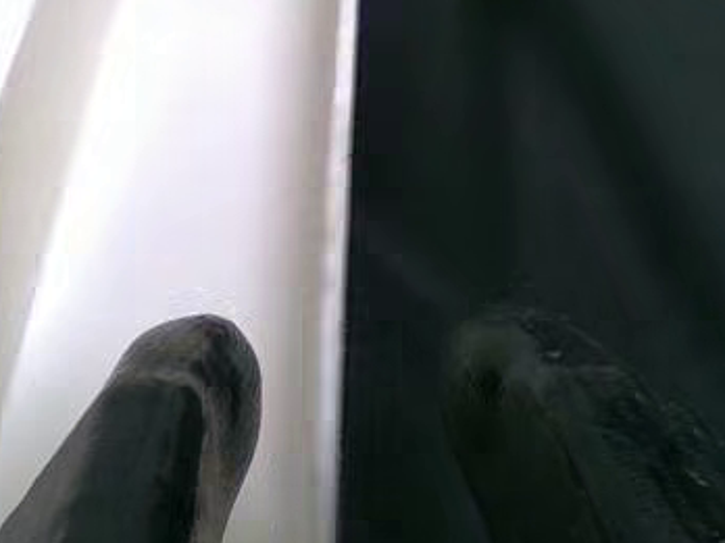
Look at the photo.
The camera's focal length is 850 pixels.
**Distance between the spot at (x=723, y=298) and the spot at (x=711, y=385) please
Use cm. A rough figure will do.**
About 2 centimetres.

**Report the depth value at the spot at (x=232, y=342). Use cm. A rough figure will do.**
About 9 centimetres.

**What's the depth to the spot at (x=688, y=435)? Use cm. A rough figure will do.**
About 7 centimetres.

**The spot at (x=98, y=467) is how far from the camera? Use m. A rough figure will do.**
About 0.07 metres.

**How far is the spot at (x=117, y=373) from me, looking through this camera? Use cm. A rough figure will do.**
About 8 centimetres.

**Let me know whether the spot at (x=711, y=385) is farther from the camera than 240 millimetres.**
Nope.

